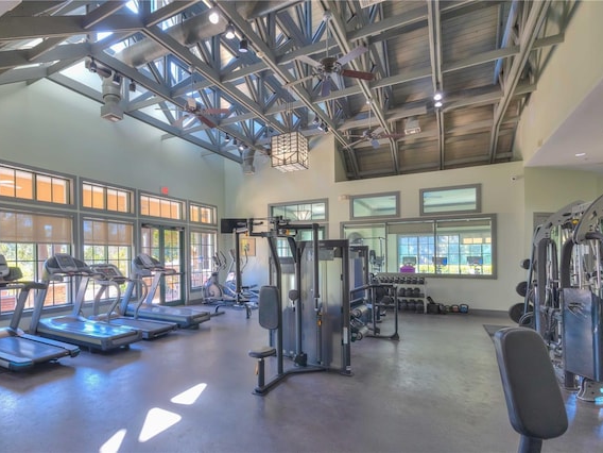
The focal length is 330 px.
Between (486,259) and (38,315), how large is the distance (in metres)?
9.86

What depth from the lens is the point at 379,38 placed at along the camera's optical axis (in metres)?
5.56

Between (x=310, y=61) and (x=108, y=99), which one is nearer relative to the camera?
(x=310, y=61)

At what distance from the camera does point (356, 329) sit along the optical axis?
16.3 feet

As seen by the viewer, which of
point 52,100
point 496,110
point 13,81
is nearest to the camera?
point 13,81

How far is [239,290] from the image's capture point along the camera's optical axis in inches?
161

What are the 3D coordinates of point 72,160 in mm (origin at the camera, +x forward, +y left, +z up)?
(6714, 4881, 1416)

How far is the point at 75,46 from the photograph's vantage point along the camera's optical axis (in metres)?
5.10

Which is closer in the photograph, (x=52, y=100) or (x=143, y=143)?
(x=52, y=100)

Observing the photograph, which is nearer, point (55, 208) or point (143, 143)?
point (55, 208)

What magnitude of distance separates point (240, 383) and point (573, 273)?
4343mm

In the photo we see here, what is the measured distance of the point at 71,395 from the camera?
3522mm

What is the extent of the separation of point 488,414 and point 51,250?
302 inches

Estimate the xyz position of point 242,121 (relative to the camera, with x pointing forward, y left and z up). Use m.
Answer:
(8.92, 1.64, 2.89)

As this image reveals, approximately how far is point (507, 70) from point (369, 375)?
6267 mm

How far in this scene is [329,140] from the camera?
10263 millimetres

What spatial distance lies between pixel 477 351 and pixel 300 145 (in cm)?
521

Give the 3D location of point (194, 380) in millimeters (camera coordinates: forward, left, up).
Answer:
(4008, 1338, -1915)

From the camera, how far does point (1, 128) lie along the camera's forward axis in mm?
5565

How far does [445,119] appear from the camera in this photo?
950 cm

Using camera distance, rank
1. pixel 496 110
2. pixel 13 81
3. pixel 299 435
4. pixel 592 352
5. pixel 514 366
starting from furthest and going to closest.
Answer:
1. pixel 496 110
2. pixel 13 81
3. pixel 592 352
4. pixel 299 435
5. pixel 514 366

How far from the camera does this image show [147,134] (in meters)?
8.56

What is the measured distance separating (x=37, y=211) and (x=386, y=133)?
7.52m
